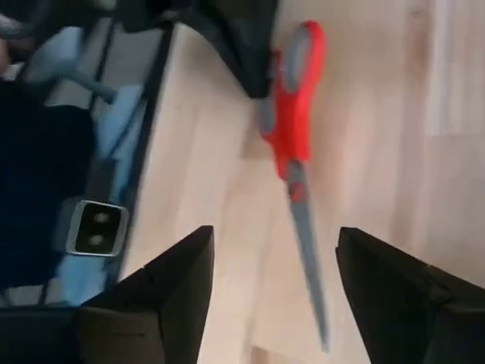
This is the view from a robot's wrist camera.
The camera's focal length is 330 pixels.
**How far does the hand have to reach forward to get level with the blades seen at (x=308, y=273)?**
0.079 m.

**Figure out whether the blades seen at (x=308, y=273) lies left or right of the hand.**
Right.

